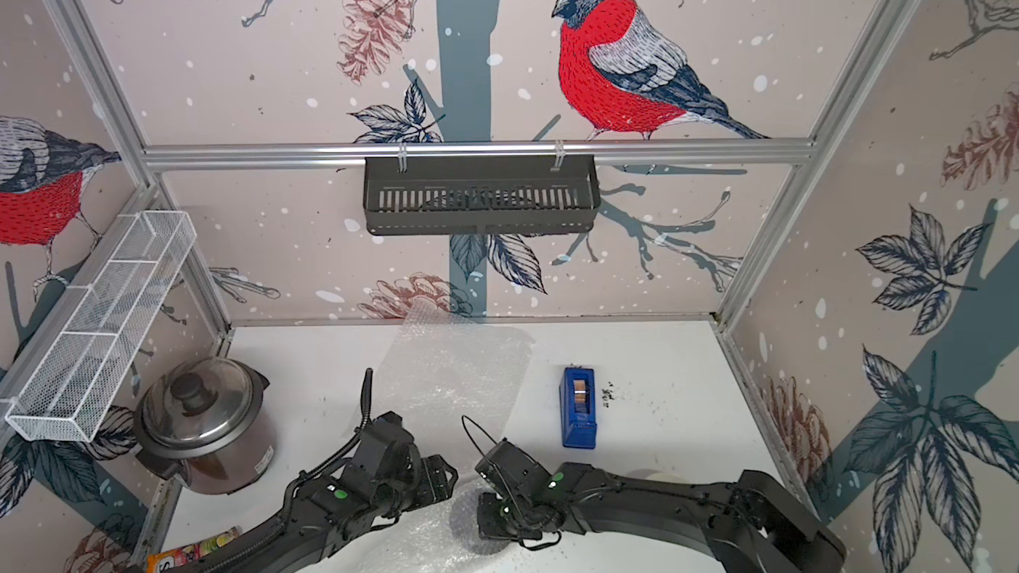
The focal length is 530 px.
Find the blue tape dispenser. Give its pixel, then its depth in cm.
(577, 391), 101.9 cm
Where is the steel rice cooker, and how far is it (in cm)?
(204, 423), 87.0 cm
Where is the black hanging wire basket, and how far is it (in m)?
(428, 199), 1.083 m
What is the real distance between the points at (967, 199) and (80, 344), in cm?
119.2
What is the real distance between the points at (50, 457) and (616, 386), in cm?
99.8
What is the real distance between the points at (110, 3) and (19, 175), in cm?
29.7
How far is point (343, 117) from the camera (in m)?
0.922
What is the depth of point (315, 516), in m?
0.579
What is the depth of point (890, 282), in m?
0.776
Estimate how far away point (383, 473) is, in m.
0.667
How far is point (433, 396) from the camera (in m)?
1.089
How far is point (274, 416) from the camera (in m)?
1.070
